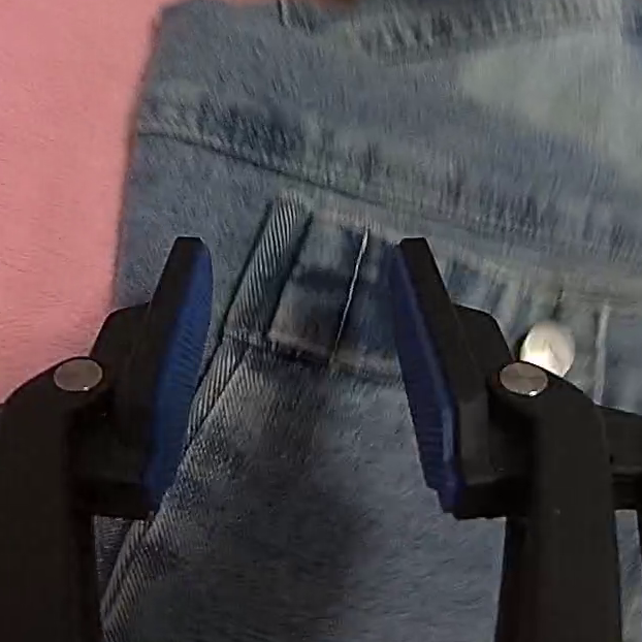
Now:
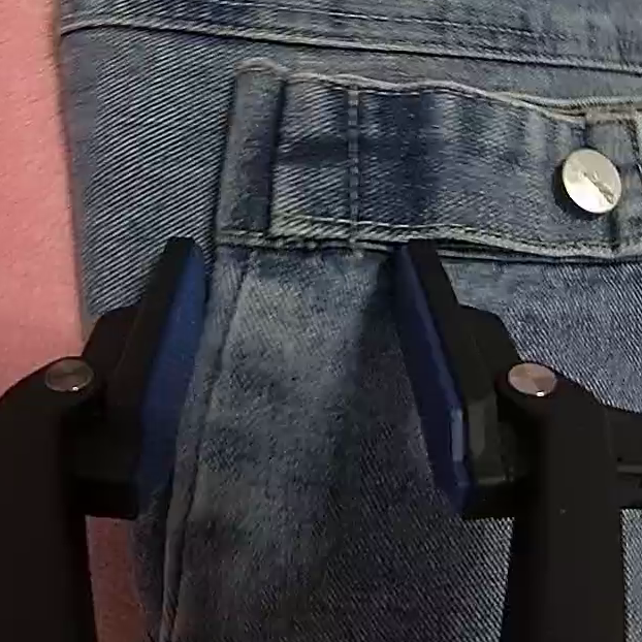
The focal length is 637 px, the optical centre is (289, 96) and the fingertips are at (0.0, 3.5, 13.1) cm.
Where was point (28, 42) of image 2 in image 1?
[108, 126]
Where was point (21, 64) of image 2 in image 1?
[98, 144]
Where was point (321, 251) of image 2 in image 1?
[304, 361]
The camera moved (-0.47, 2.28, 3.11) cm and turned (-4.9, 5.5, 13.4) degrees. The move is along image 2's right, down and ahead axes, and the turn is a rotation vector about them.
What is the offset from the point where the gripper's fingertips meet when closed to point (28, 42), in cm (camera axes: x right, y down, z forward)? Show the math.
Match in image 1: (108, 126)
Lens distortion: too large to triangulate
Depth ≈ 15.6 cm
Right of the camera ≈ -6.8 cm
Down from the camera ≈ -1.4 cm
From the fingertips = (right, down, depth) - fingertips = (-6.8, -1.4, 15.6) - (0.0, 3.5, 13.1) = (-6.8, -4.9, 2.5) cm
Between the fingers? no
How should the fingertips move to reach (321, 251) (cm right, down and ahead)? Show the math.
Match in image 1: (304, 361)
Lens distortion: too large to triangulate
Depth ≈ 12.6 cm
Right of the camera = (x - centre x) * depth / focal length = (321 - 289) * 12.6 / 637 = 0.6 cm
Down from the camera = (y - centre y) * depth / focal length = (251 - 96) * 12.6 / 637 = 3.1 cm
From the fingertips = (right, down, depth) - fingertips = (0.6, 3.1, 12.6) - (0.0, 3.5, 13.1) = (0.6, -0.4, -0.5) cm
Between the fingers? yes
